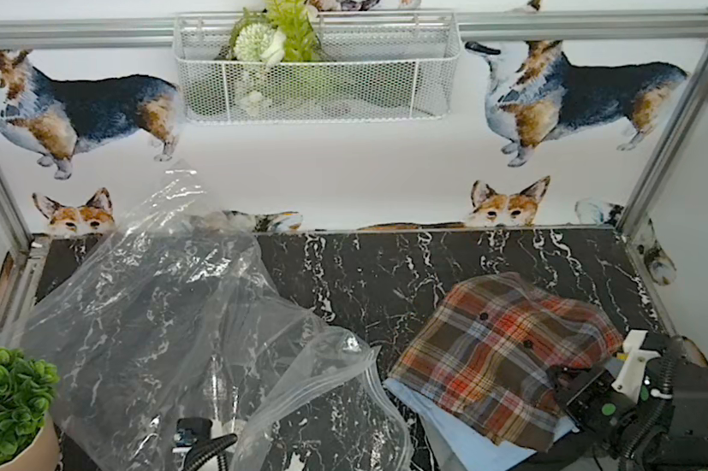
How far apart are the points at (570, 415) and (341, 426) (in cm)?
34.7
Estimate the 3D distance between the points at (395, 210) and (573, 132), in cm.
34.3
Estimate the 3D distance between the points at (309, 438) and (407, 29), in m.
0.622
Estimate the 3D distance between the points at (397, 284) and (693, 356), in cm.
52.0
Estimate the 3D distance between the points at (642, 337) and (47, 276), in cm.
97.7
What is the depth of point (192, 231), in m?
1.266
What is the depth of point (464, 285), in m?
0.985
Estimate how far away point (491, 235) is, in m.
1.240
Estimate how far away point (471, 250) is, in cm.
122.4
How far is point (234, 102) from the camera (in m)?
0.913
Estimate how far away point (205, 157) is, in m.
1.141
